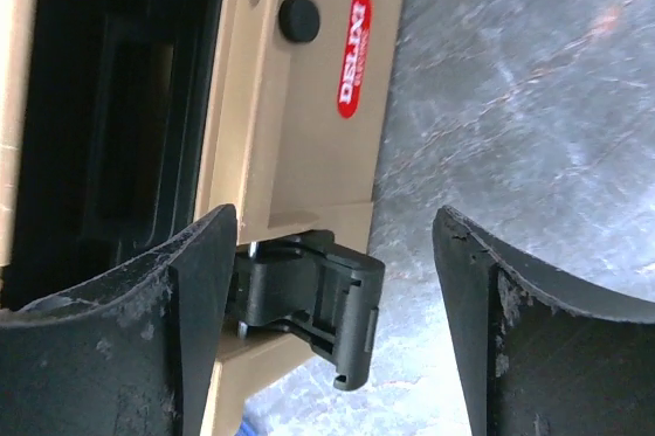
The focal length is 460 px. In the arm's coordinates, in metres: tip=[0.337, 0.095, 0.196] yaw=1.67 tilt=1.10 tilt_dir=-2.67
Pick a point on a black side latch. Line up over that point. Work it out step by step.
Black side latch: at (307, 285)
Where the gripper would land: (494, 208)
Offset right in the picture ≈ -0.055 m
Offset up in the picture ≈ -0.036 m
Picture right, in the arm's axes = (cos(yaw), sin(yaw)) = (cos(1.67), sin(1.67)) = (-0.099, 0.995)
Picture up, in the arm's axes = (-sin(yaw), cos(yaw)) = (-0.995, -0.099)
Move = offset right × picture right + offset up × picture up = -0.055 × (-0.099, 0.995) + (-0.036) × (-0.995, -0.099) = (0.041, -0.051) m
Target = tip + move = (0.337, 0.095) + (0.041, -0.051) = (0.378, 0.044) m
Length of the move = √(0.041² + (-0.051)²) = 0.065 m
Lined up already (within 0.02 m)? 0.065 ≥ 0.02, so no
